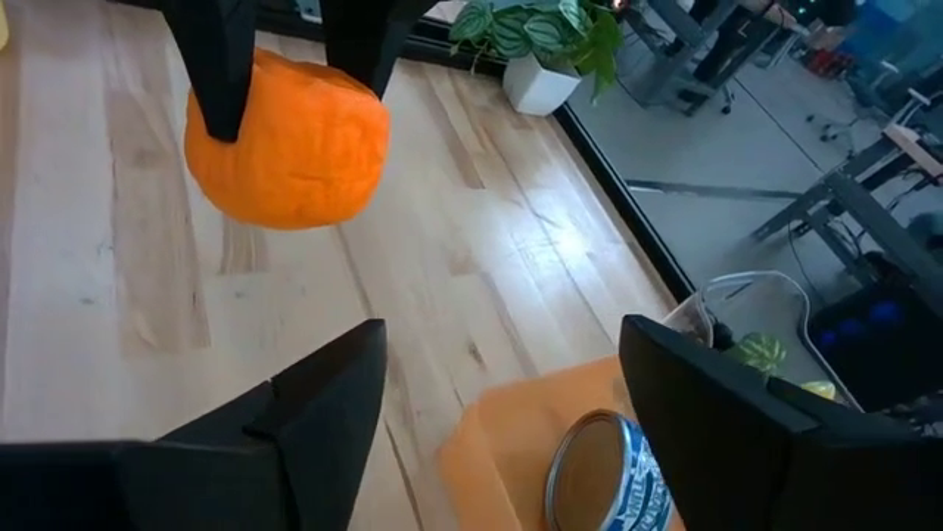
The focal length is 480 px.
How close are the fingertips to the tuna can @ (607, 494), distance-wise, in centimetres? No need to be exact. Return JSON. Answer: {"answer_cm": 19}
